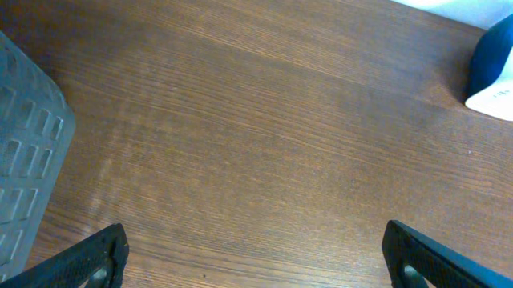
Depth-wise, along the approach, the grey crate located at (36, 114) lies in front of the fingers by 5.1 in.
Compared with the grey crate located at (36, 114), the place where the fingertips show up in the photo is lower.
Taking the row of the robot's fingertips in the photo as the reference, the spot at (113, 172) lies above it.
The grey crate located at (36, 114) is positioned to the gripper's left.
